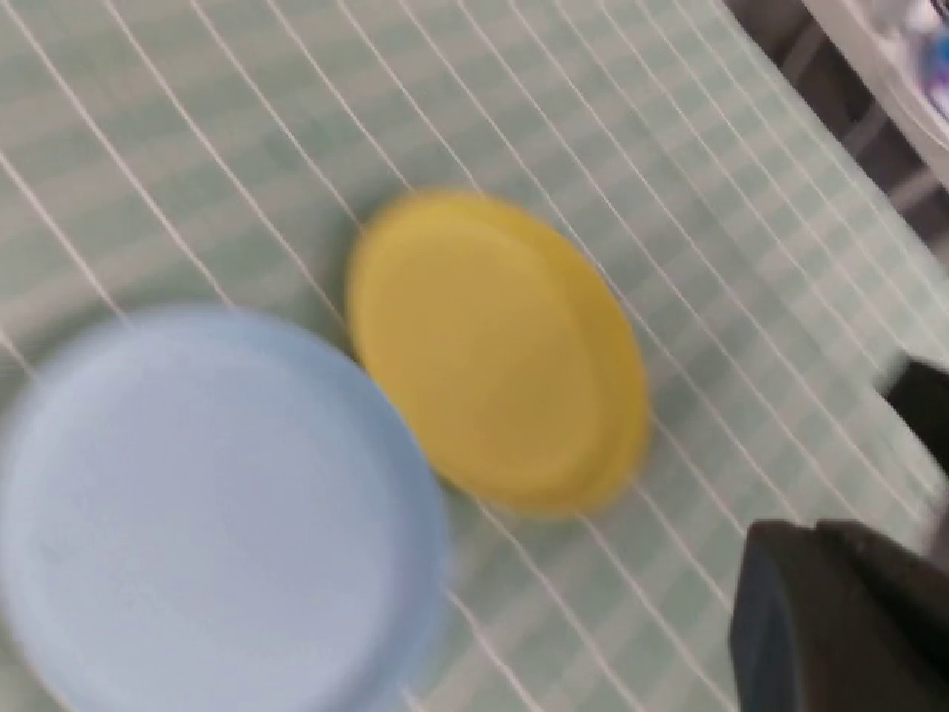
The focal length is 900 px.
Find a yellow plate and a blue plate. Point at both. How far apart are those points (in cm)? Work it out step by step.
Yellow plate: pixel (498, 350), depth ≈ 48.6 cm
Blue plate: pixel (208, 506), depth ≈ 37.8 cm
Offset across the image ≈ 14.3 cm
Depth offset = 48.6 - 37.8 = 10.8 cm
Distance = √(offset across the image² + depth offset²) = √(14.3² + 10.8²) = 17.9 cm
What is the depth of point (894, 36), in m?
0.950
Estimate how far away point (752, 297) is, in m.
0.599
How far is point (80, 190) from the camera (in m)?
0.418
